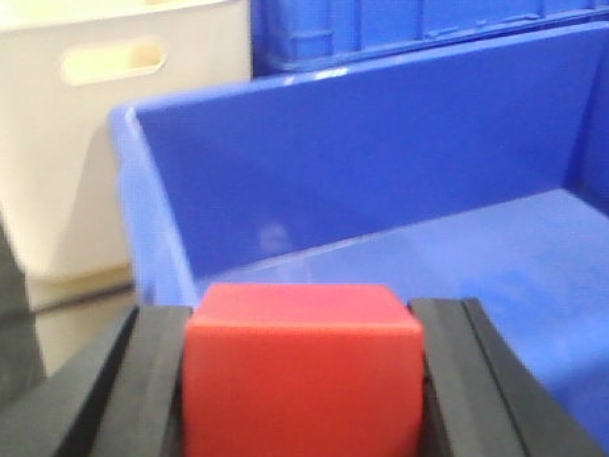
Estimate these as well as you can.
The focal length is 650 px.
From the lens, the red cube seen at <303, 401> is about 9.2 centimetres away.
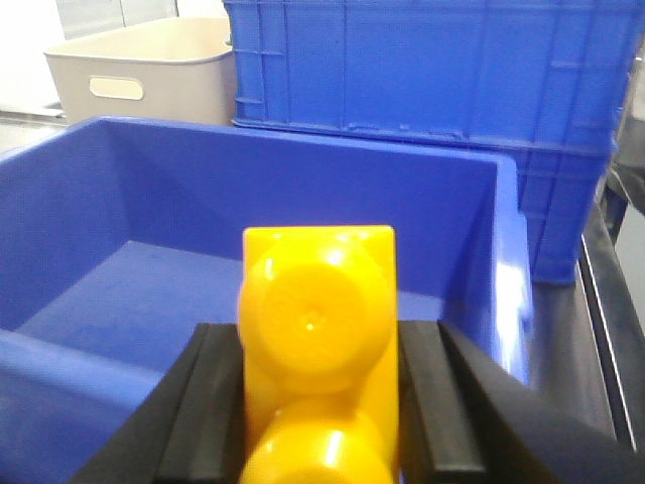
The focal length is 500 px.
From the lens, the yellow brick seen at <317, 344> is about 8.0 centimetres away.
